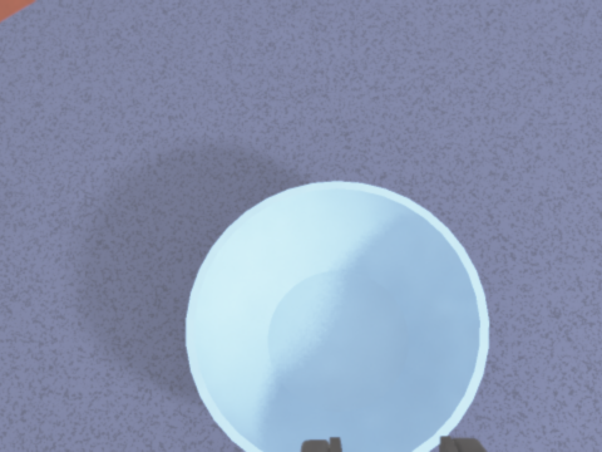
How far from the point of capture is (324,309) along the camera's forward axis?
26.8 cm

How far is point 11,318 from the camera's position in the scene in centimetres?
28.1

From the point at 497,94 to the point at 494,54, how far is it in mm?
22

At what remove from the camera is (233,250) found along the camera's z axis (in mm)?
251

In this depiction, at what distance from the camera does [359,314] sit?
0.873 feet

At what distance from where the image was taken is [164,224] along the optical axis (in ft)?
0.952

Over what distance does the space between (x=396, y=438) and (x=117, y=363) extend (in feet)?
0.385

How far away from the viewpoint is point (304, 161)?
29.6 cm

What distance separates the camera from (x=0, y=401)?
269mm

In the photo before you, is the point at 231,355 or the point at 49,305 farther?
the point at 49,305

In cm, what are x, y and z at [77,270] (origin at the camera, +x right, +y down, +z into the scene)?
(-9.6, 1.9, 28.6)

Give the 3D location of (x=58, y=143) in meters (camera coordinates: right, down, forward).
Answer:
(-0.112, -0.038, 0.308)

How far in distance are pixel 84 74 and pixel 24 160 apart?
0.165 feet

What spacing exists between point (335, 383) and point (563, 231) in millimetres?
116

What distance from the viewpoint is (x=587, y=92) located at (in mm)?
298

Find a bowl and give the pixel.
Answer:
[337, 323]
